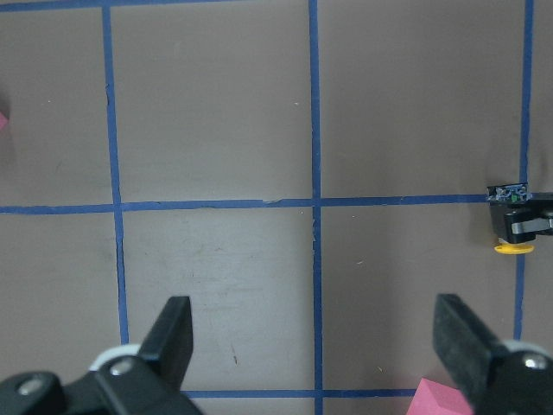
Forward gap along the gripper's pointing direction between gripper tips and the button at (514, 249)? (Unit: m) 0.291 meters
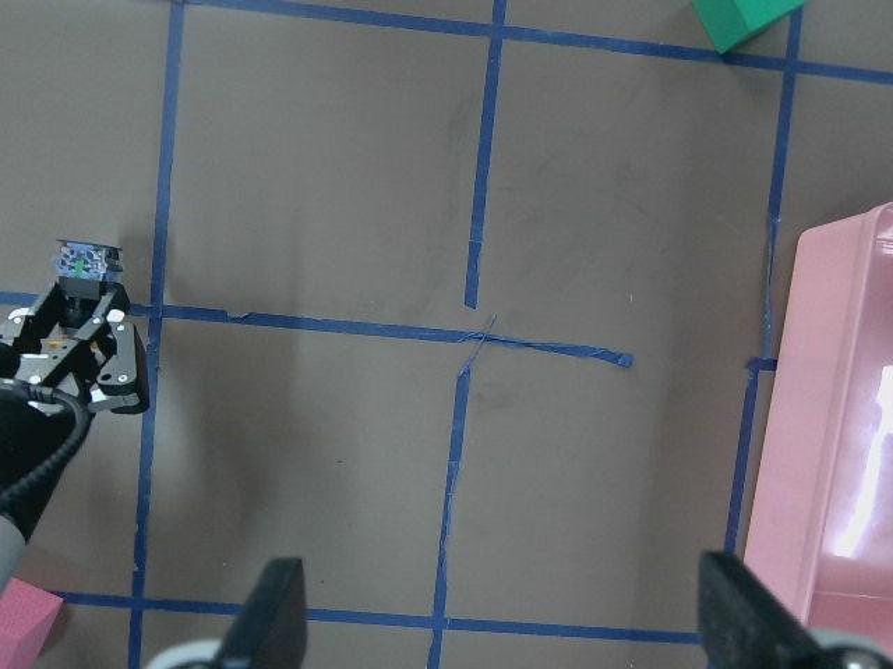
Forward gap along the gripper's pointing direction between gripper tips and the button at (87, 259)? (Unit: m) 0.283 meters
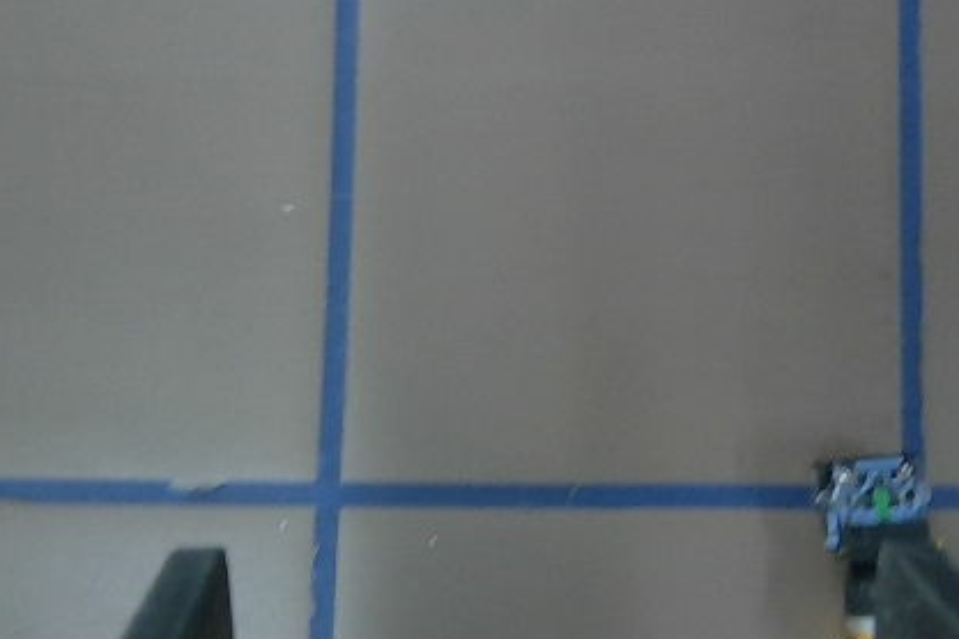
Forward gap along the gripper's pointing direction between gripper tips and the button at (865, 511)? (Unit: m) 0.253 meters
